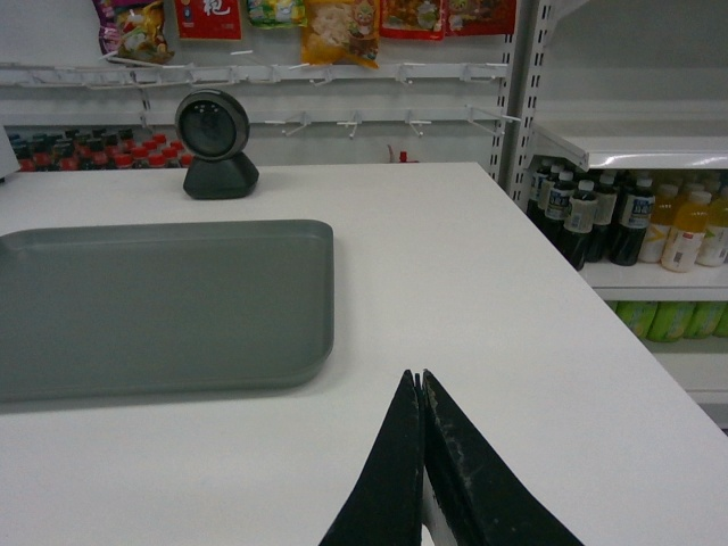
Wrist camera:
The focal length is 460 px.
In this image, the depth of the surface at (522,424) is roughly 278 mm.
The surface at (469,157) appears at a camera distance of 1233 mm.
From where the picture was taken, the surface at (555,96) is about 1151 mm away.
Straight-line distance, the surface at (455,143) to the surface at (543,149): 222 mm.
